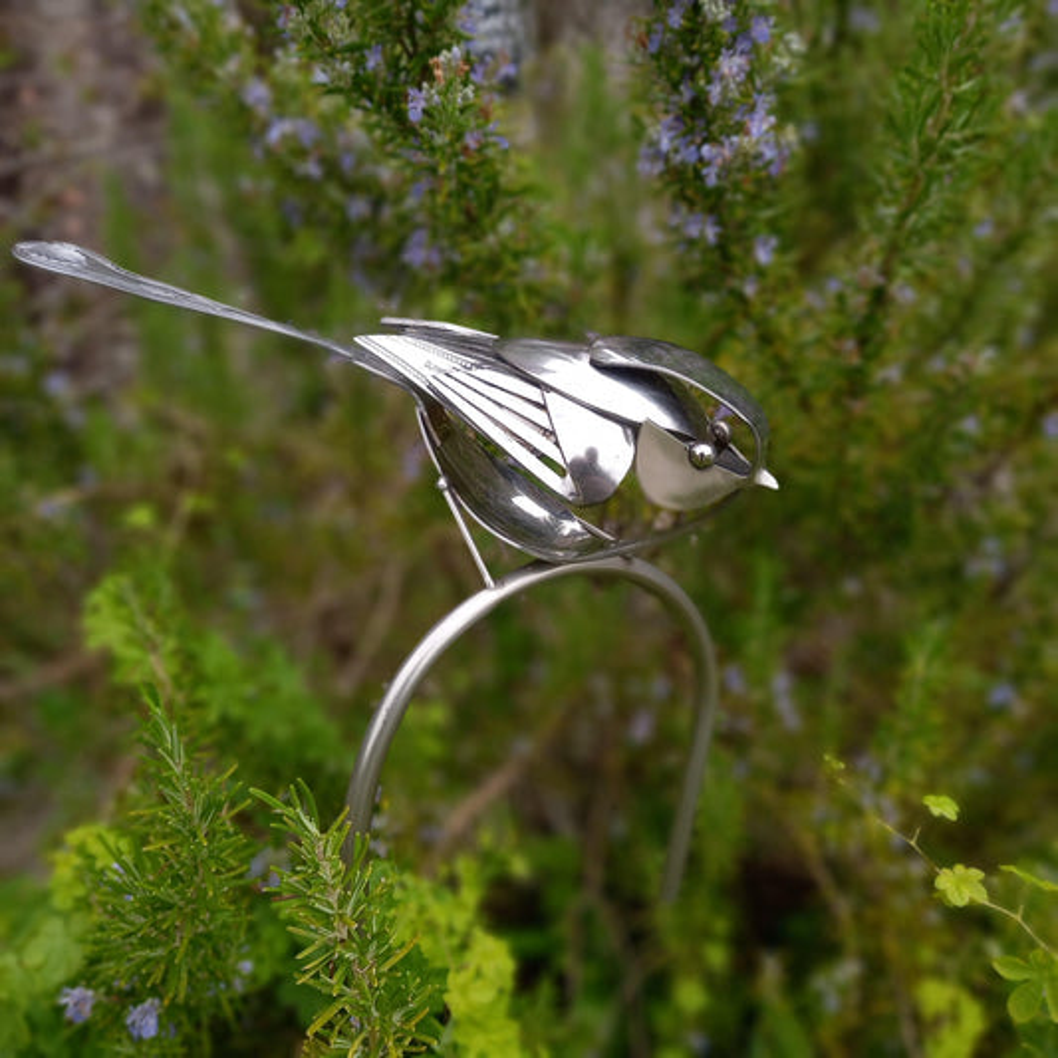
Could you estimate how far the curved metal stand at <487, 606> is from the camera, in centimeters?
It's 31.4 cm away.
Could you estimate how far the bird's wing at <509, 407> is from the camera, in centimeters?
It's 29.7 cm away.
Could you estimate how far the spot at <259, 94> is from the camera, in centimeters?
It's 40.2 cm away.
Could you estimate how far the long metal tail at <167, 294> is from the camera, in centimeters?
It's 28.6 cm away.
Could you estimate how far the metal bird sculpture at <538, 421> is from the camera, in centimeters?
It's 29.7 cm away.
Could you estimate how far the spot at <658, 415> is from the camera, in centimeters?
It's 30.0 cm away.
